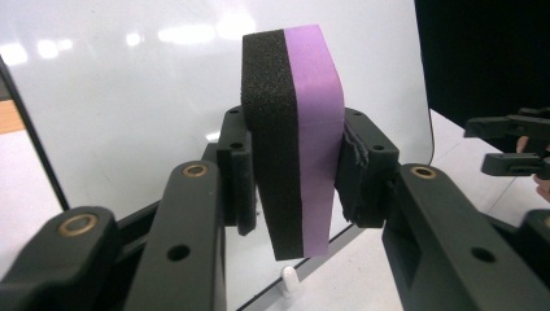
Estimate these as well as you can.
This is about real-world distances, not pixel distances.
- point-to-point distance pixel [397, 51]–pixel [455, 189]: 29.4 cm.
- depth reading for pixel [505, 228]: 6.9 cm.
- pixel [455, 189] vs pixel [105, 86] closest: Pixel [455, 189].
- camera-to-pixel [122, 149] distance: 15.8 cm.
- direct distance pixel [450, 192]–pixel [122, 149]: 15.8 cm.
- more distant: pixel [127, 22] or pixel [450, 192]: Pixel [127, 22].
